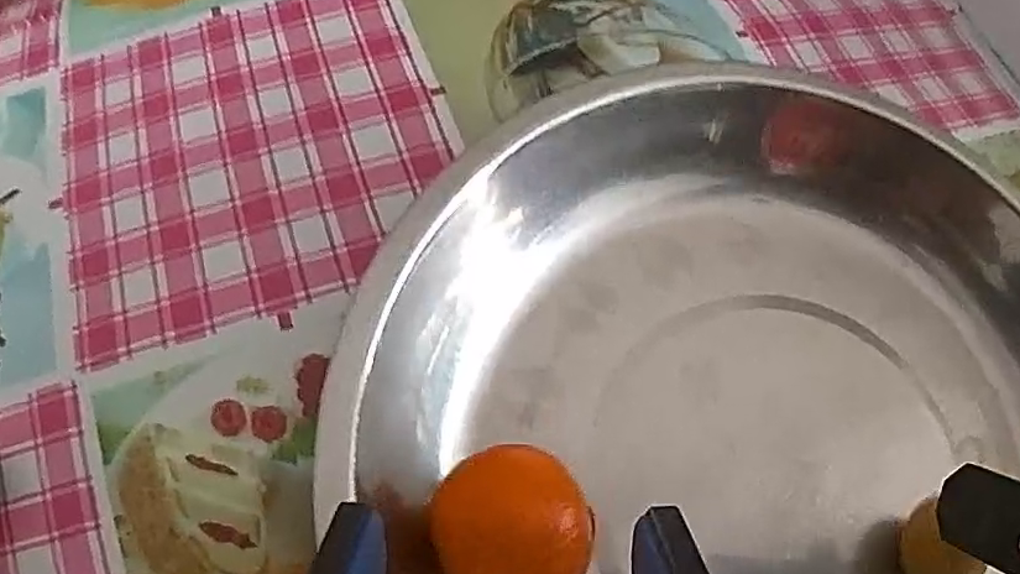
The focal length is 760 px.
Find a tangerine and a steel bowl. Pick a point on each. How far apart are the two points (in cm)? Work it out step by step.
Tangerine: pixel (511, 515), depth: about 14.5 cm
Steel bowl: pixel (751, 297), depth: about 20.7 cm
Offset across the image: about 8.2 cm
Depth offset = 20.7 - 14.5 = 6.2 cm
Total distance = sqrt(offset across the image^2 + depth offset^2) = sqrt(8.2^2 + 6.2^2) = 10.3 cm
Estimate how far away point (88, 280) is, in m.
0.194
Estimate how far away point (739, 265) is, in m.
0.210
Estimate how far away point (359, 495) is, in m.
0.145
